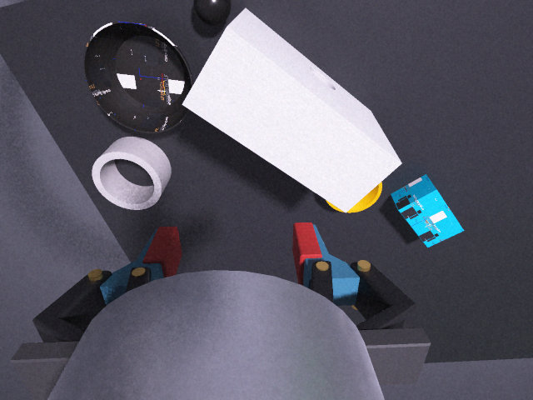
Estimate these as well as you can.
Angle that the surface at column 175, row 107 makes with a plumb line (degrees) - 34 degrees
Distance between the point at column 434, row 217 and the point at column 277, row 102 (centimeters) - 32.1 centimeters
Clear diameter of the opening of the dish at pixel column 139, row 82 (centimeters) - 12.4 centimeters
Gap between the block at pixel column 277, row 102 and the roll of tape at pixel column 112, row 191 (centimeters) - 14.5 centimeters
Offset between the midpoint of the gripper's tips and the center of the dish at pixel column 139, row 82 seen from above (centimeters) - 15.0 centimeters
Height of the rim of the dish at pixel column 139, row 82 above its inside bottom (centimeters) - 3.9 centimeters
